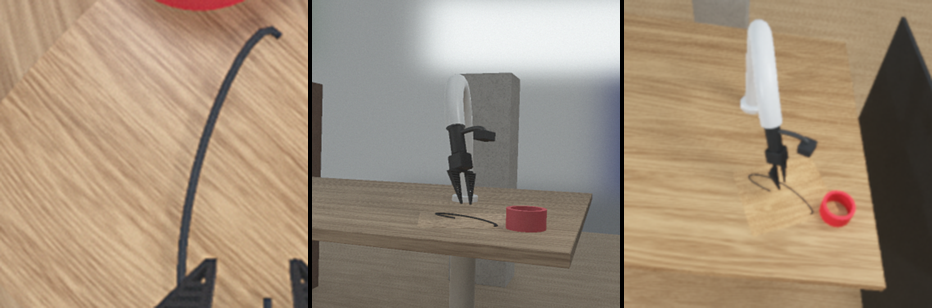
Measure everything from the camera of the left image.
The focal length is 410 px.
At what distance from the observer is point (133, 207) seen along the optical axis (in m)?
0.207

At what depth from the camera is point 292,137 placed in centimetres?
19.8

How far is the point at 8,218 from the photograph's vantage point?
0.215 meters

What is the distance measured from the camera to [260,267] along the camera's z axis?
0.647ft

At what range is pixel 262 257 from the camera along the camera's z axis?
0.197m
